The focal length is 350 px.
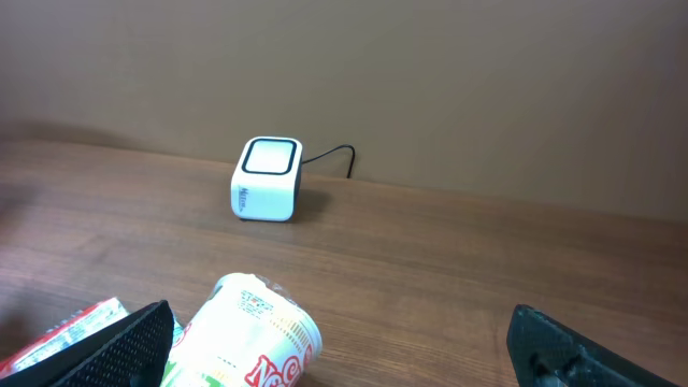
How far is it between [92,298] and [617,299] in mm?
560

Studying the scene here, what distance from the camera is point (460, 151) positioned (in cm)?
58.6

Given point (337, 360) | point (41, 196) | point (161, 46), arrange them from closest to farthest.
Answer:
point (337, 360) → point (41, 196) → point (161, 46)

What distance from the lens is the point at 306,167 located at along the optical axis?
0.67m

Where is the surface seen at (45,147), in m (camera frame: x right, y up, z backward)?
(-0.621, 0.094, -0.726)

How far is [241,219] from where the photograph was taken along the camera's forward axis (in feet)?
1.64

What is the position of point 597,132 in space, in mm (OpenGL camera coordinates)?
(392, 92, -528)

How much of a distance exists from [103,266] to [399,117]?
46.5 cm

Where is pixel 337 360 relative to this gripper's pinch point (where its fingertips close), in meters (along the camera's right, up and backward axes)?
(-0.003, -0.109, -0.202)

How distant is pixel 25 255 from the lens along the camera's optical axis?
1.327 feet

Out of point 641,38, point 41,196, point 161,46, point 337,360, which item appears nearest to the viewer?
point 337,360

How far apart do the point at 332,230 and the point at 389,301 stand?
149 millimetres

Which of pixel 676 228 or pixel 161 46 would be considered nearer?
pixel 676 228

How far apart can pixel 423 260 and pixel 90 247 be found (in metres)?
0.41

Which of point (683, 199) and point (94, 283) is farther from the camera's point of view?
point (683, 199)

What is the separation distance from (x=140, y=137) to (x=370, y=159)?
485 millimetres

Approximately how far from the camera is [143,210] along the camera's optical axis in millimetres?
510

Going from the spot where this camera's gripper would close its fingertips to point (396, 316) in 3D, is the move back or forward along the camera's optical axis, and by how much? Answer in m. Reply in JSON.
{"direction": "forward", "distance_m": 0.252}

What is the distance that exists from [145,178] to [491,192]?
60.7 cm

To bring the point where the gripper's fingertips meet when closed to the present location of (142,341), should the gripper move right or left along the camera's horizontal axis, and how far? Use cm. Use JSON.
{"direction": "left", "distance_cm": 4.6}

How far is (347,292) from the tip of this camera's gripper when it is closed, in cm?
28.9

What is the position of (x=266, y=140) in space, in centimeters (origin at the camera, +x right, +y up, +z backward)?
(-11.7, 8.2, -54.9)

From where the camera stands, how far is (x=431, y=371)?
291mm

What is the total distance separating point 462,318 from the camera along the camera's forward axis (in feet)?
1.14

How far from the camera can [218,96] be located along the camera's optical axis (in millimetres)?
643

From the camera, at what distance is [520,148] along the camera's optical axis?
563 mm

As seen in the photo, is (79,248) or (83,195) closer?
(79,248)
